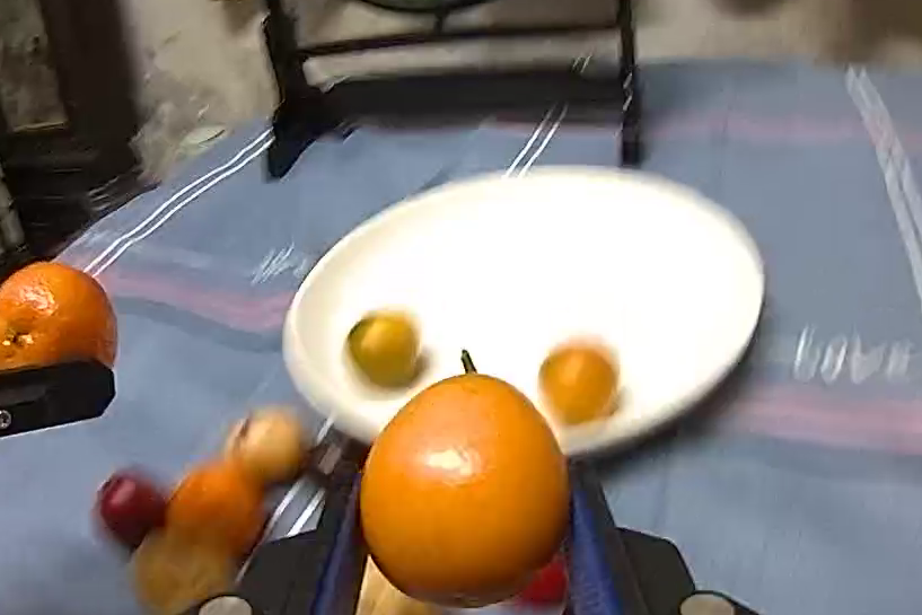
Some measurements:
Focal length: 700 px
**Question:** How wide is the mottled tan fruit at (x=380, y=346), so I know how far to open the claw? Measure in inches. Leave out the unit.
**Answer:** 1.4

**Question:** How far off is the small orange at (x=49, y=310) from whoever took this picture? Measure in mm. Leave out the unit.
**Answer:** 175

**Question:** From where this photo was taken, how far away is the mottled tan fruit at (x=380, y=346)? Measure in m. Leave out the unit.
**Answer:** 0.337

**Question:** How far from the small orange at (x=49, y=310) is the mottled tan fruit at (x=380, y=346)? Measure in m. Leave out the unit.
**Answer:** 0.181

